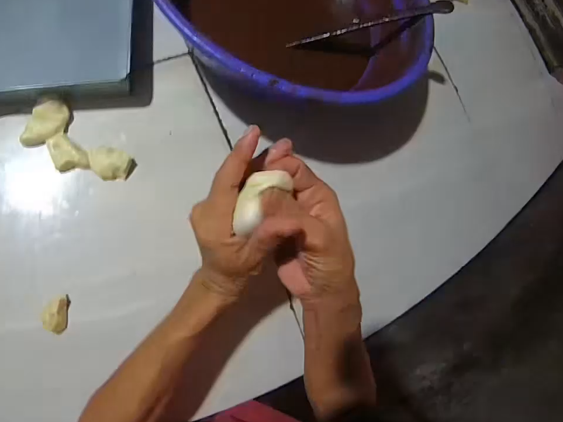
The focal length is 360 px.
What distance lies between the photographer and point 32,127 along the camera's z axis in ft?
1.24

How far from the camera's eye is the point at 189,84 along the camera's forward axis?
0.47 metres

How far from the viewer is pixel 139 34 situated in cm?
43.3

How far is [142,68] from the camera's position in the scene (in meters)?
0.45

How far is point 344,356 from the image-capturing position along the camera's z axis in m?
0.35

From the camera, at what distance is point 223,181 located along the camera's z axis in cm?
25.6

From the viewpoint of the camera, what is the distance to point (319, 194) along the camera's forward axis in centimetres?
29.5

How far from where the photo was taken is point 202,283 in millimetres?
315
